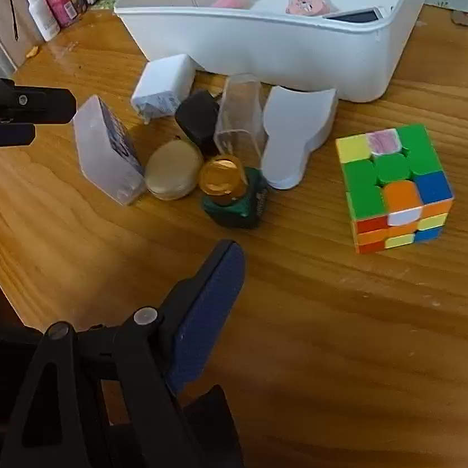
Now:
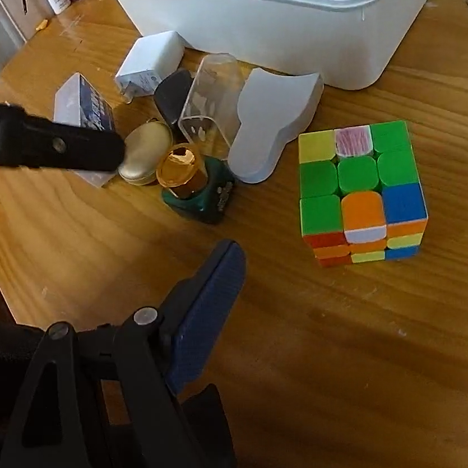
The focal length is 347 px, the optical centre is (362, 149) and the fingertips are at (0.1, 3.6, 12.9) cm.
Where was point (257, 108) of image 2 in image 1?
[285, 122]
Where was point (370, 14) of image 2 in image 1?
[383, 35]
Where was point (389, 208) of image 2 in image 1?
[423, 192]
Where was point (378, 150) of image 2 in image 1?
[406, 147]
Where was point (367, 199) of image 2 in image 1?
[404, 187]
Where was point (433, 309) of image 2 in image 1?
[460, 281]
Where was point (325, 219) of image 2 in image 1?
[371, 206]
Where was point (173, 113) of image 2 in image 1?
[200, 130]
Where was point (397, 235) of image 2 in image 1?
[428, 215]
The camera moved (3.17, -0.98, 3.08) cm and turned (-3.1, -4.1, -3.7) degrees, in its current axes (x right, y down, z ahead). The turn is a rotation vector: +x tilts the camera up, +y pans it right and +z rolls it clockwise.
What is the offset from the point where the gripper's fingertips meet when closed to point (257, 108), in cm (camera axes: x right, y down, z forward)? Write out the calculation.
Same point in image 1: (285, 122)
Lens distortion: small
Without the rotation = (285, 122) rotated by (3.1, 4.1, 3.7) degrees = (313, 99)
Shift in x = 313 - 257 = 56 px
Pixels from centre = 313 - 362 = -49 px
Depth = (focal length * move right - pixels from centre * move ahead) / shift = (347 * 3.17 - (-49) * 3.08) / 56 = (1099.99 - (-150.92)) / 56 = 1250.91 / 56 = 22.3 cm
Right of the camera ~ -7.0 cm
Down from the camera ~ -2.7 cm
Offset = (right, down, depth) - fingertips = (-7.0, -2.7, 22.3) - (0.1, 3.6, 12.9) = (-7.1, -6.3, 9.4) cm
Would the fingertips close on that exact spot? no
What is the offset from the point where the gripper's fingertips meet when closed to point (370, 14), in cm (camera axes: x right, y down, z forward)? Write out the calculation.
Same point in image 1: (383, 35)
Lens distortion: small
Without the rotation = (383, 35) rotated by (3.1, 4.1, 3.7) degrees = (417, 15)
Shift in x = 417 - 370 = 47 px
Pixels from centre = 417 - 362 = 55 px
Depth = (focal length * move right - pixels from centre * move ahead) / shift = (347 * 3.17 - 55 * 3.08) / 47 = (1099.99 - 169.4) / 47 = 930.59 / 47 = 19.8 cm
Right of the camera ~ 0.5 cm
Down from the camera ~ -8.2 cm
Offset = (right, down, depth) - fingertips = (0.5, -8.2, 19.8) - (0.1, 3.6, 12.9) = (0.4, -11.8, 6.9) cm
Would the fingertips close on that exact spot? no
